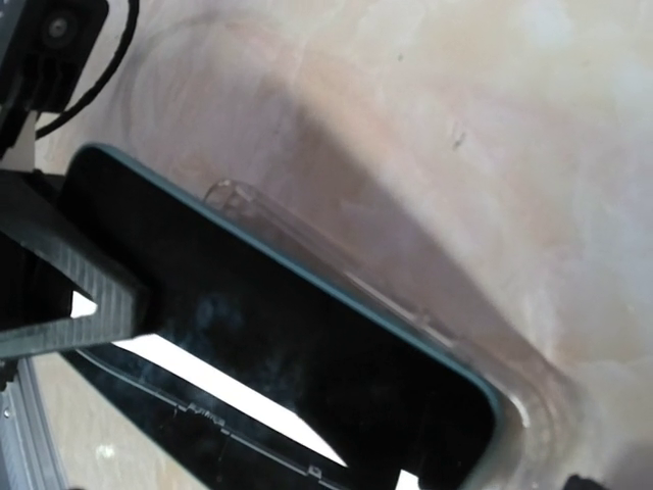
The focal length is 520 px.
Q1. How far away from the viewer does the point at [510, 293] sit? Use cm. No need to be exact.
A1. 12 centimeters

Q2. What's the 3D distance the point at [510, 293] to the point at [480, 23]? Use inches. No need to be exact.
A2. 3 inches

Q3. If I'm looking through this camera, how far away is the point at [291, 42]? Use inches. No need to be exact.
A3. 8 inches

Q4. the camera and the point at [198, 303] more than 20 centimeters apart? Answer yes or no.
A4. No

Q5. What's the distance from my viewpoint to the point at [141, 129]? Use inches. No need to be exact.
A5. 11 inches

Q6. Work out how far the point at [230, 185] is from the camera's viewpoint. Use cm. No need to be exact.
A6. 21 centimeters

